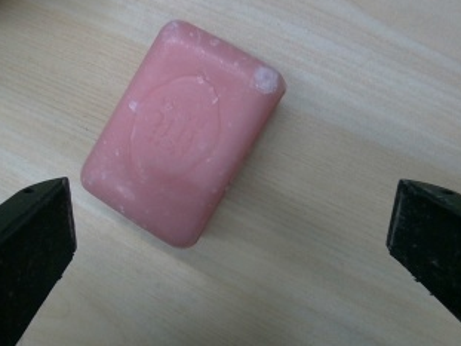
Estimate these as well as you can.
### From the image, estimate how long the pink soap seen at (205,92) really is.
About 77 millimeters, I think.

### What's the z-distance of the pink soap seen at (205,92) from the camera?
I'd say 120 millimeters.

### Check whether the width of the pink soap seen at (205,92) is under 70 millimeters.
yep

